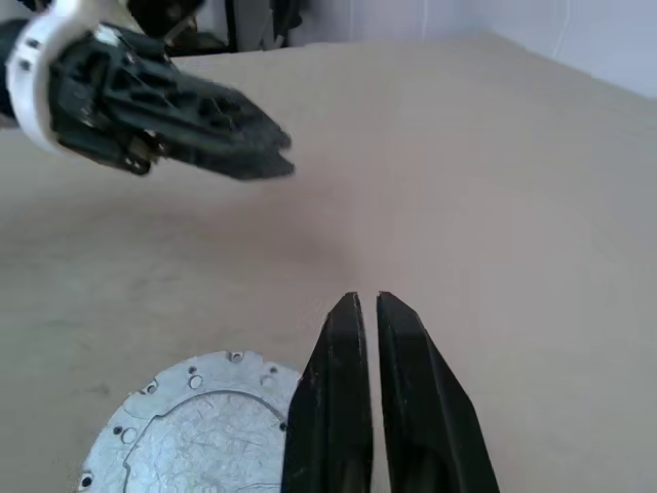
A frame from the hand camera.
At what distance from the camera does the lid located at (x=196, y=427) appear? Around 140mm.
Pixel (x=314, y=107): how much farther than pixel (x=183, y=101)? Around 285mm.
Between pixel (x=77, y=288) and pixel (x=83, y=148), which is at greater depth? Pixel (x=77, y=288).
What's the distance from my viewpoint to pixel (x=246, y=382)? Around 152mm.
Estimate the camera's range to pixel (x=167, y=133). Around 165mm.
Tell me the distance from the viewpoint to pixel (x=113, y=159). Around 179mm.
